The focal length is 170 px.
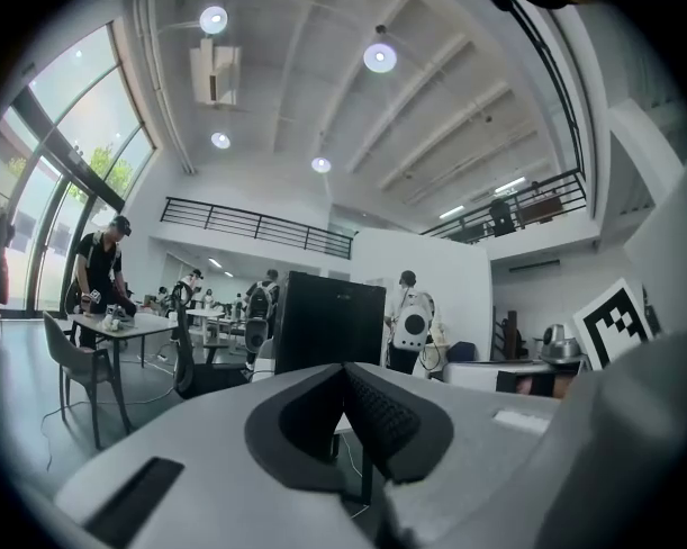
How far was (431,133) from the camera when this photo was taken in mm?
3961

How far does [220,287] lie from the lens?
5780 millimetres

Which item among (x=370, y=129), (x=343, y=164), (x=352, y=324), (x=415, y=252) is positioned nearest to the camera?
(x=352, y=324)

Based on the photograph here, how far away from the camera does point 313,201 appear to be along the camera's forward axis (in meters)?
5.583

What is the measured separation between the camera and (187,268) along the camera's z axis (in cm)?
492.9

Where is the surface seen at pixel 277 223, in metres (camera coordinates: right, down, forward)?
(-2.062, -1.600, 5.000)

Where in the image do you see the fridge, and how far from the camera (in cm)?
(328, 322), 60.3 cm

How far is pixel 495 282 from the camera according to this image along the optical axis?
3.582 m

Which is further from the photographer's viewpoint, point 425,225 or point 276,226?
point 425,225

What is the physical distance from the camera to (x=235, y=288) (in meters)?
6.012

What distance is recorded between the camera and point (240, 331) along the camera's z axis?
3.387 m

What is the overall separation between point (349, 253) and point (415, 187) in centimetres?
378.5

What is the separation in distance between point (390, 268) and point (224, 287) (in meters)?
6.114

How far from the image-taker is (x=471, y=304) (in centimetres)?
198.0

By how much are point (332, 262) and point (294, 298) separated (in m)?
4.880

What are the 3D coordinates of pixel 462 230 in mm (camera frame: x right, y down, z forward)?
(3145, -1188, 3898)

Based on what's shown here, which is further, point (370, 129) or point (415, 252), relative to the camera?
point (370, 129)

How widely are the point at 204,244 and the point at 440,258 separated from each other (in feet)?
18.658
